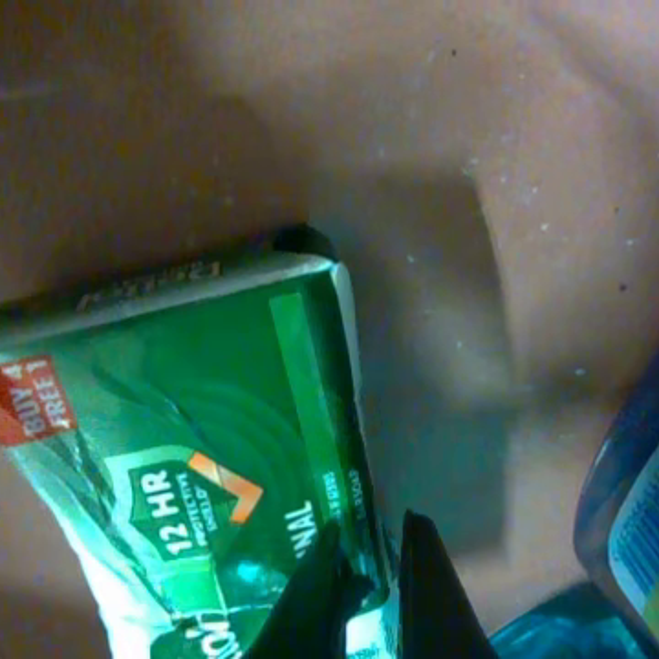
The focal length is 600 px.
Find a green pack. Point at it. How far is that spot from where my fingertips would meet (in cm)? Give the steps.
Where the fingertips would meet: at (348, 545), depth ≈ 9.5 cm
Green pack: at (211, 495), depth ≈ 9.2 cm
Forward = object depth - fingertip depth = 9.2 - 9.5 = -0.3 cm
Right of the fingertips ≈ -2.1 cm
Down from the fingertips ≈ -0.9 cm
Distance = √(forward² + right² + down²) = √((-0.3)² + (-2.1)² + (-0.9)²) = 2.3 cm
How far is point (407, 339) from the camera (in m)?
0.113
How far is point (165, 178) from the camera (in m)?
0.097
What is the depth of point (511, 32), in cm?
9.3
